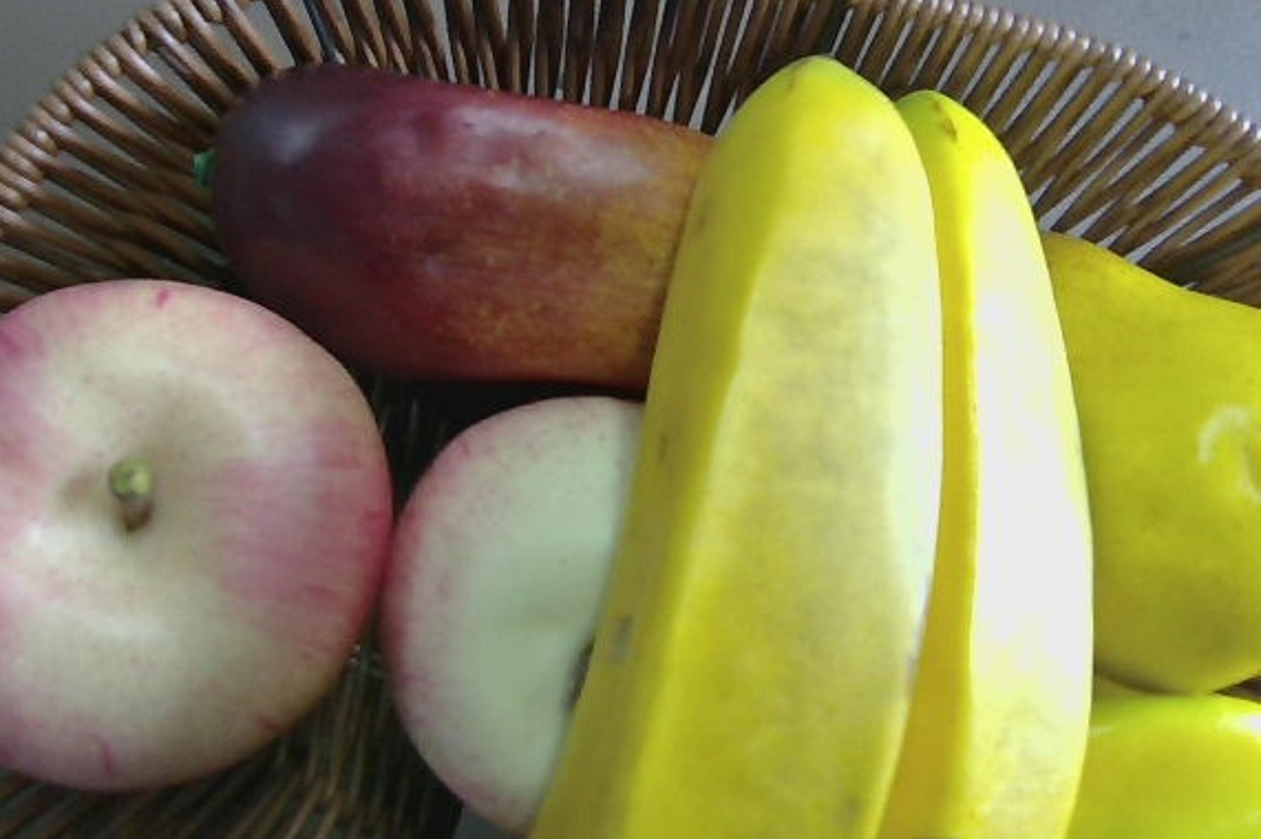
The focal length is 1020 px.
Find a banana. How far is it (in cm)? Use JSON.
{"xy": [738, 723], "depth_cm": 12.6}
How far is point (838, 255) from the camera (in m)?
0.14
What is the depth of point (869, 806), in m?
0.13
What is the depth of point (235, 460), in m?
0.15
